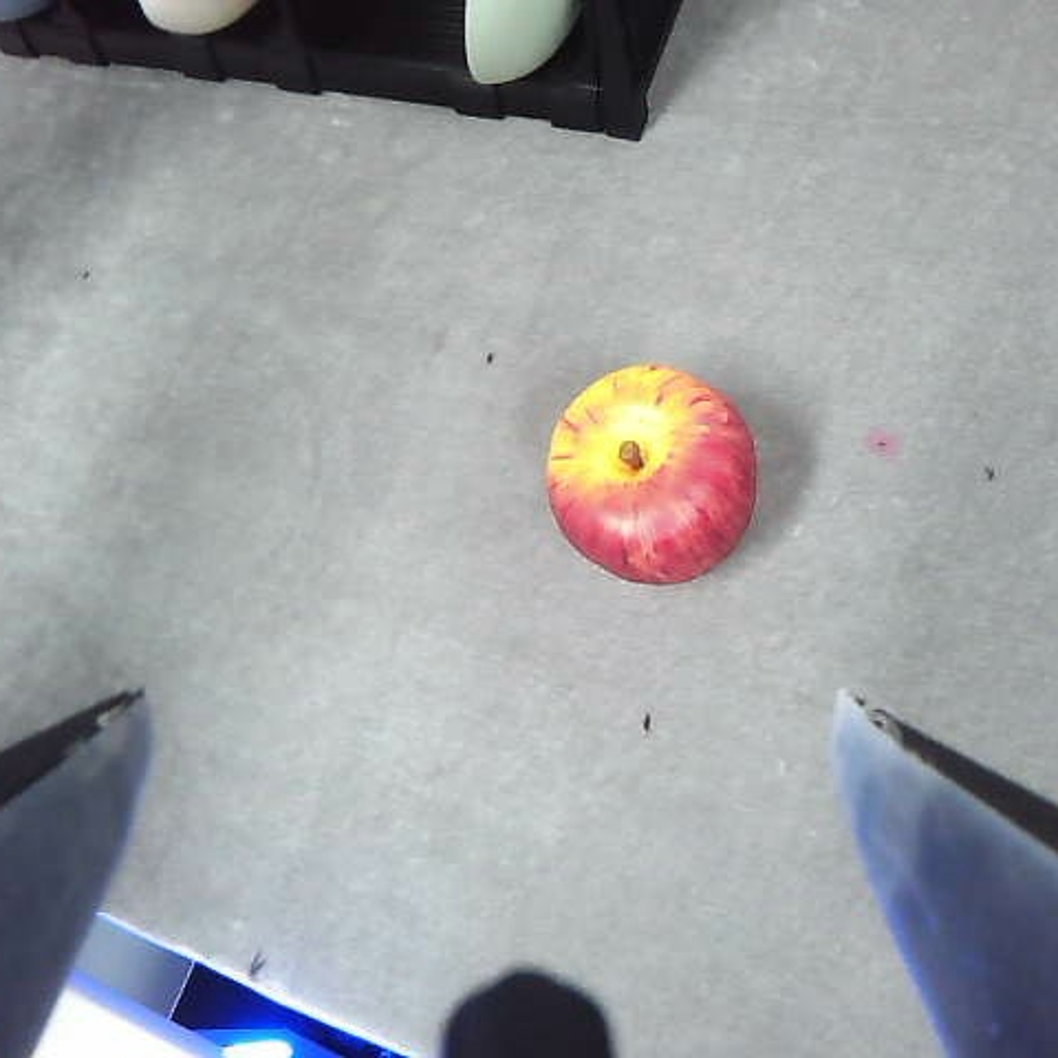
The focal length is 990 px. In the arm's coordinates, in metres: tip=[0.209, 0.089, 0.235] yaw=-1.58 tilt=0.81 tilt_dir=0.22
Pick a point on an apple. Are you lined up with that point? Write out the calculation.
Apple: at (653, 472)
Going straight down, the gripper lands at: (661, 864)
Error right in the picture ≈ 0.008 m
Error up in the picture ≈ 0.114 m
Picture right, in the arm's axes = (cos(yaw), sin(yaw)) = (cos(-1.58), sin(-1.58)) = (-0.009, -1.000)
Picture up, in the arm's axes = (-sin(yaw), cos(yaw)) = (1.000, -0.009)
Move = error right * picture right + error up * picture up = 0.008 * (-0.009, -1.000) + 0.114 * (1.000, -0.009) = (0.114, -0.009) m
New position = tip + move = (0.209, 0.089) + (0.114, -0.009) = (0.323, 0.080) m
Distance to move = sqrt(0.114^2 + (-0.009)^2) = 0.114 m
Lined up (within 0.02 m)? 0.114 >= 0.02, so no
